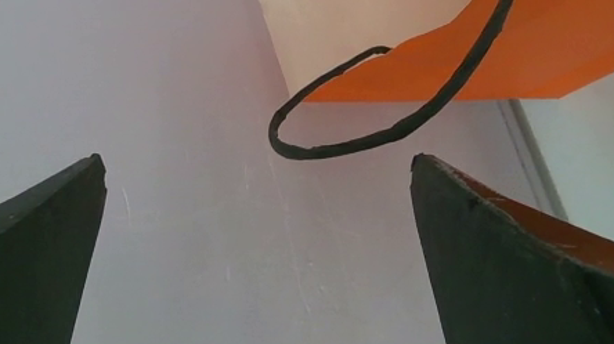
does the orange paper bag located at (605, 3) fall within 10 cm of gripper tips No.
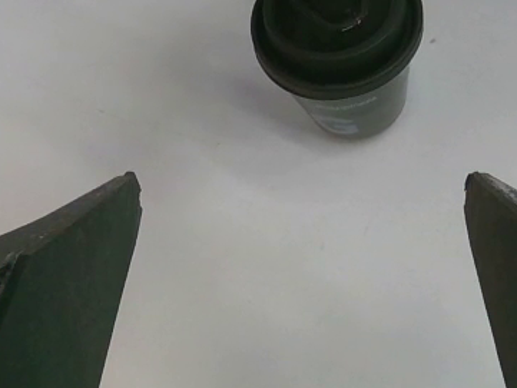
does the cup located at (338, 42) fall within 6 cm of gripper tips No.
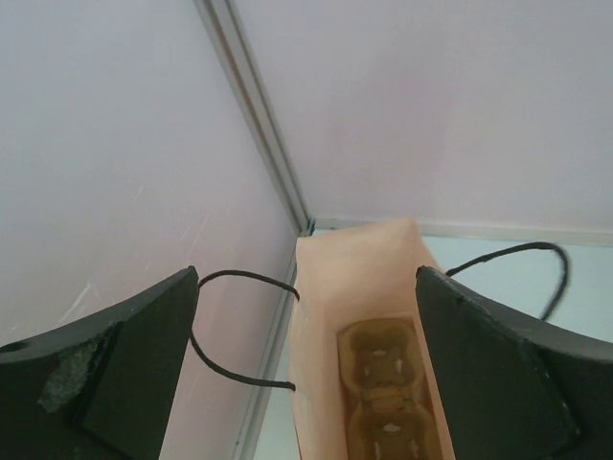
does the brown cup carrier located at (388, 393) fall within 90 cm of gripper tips Yes.
